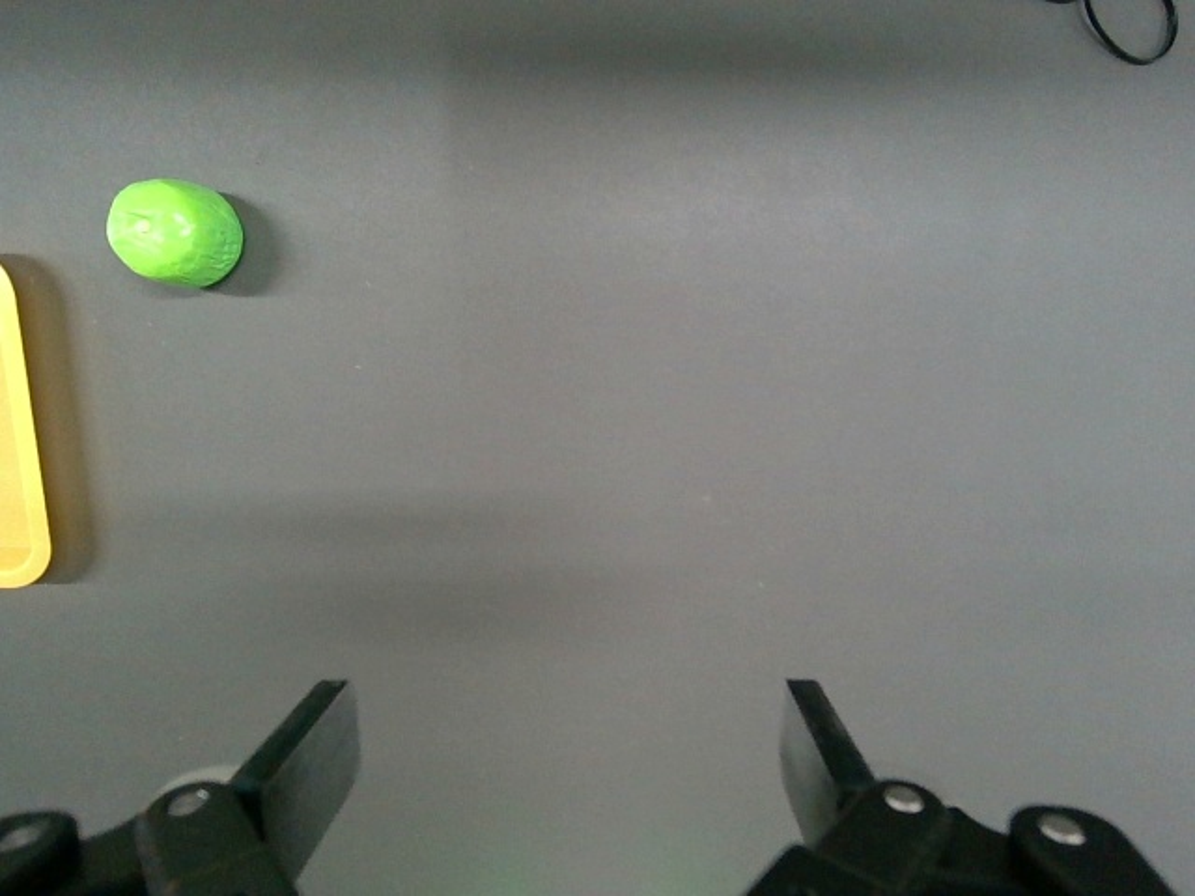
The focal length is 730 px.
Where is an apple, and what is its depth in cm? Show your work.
Location: (174, 232)
Edge pixels: (168, 284), (182, 182)
Size in pixels = √((182 - 168)² + (284 - 182)²) = 103 px
Real size ≈ 7.0 cm
Distance from the camera = focal length · real size / size in pixels = 730 · 7.0 / 103 = 49.6 cm
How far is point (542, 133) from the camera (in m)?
0.527
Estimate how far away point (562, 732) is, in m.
0.622
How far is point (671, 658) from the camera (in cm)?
60.8
